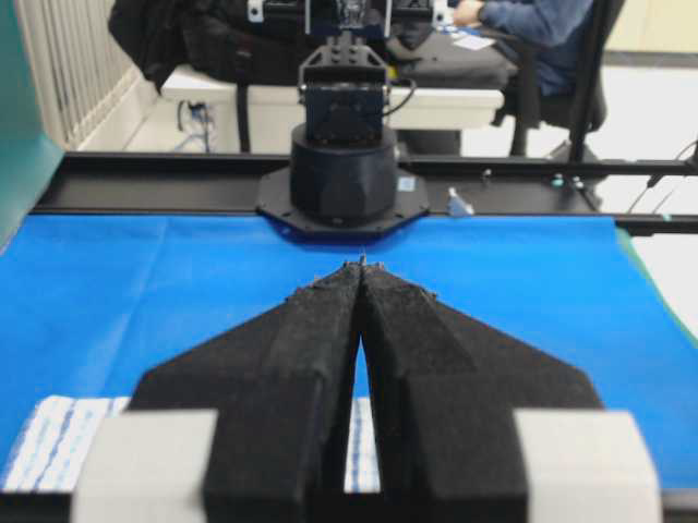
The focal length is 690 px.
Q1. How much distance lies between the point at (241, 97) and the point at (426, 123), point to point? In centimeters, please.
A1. Approximately 36.7 centimeters.

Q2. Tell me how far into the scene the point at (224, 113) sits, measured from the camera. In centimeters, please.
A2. Approximately 141.0 centimeters.

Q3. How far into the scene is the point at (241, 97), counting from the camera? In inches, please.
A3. Approximately 53.4 inches.

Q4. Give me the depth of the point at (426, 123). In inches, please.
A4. Approximately 53.8 inches.

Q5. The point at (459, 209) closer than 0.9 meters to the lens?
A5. Yes.

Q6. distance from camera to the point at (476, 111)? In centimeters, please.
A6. Approximately 135.5 centimeters.

